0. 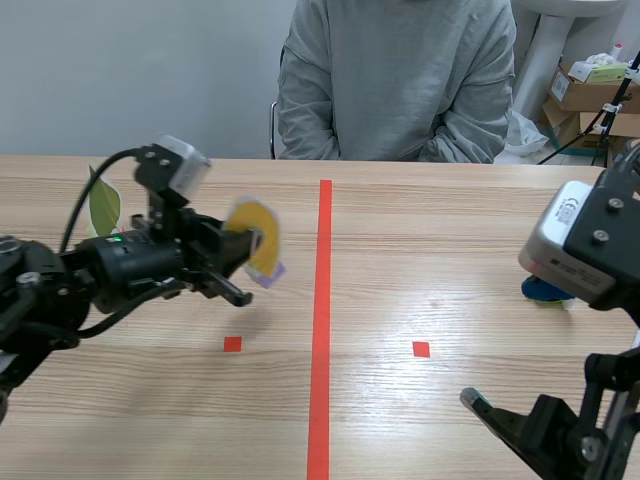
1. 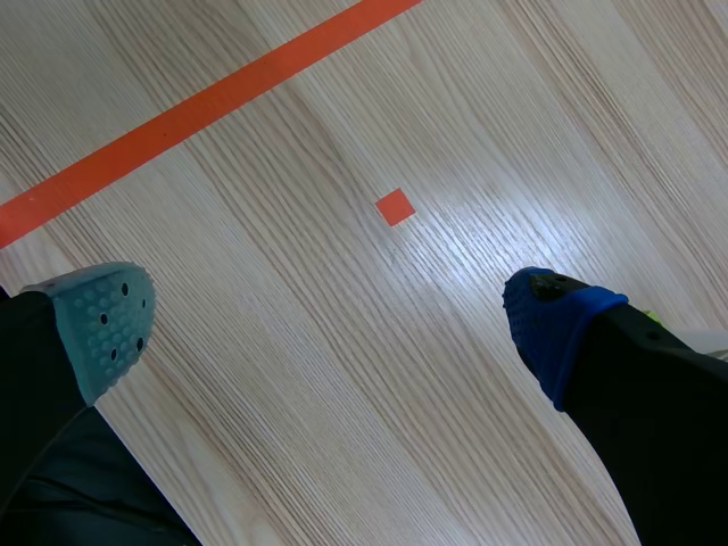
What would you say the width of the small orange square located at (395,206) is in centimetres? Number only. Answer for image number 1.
2.1
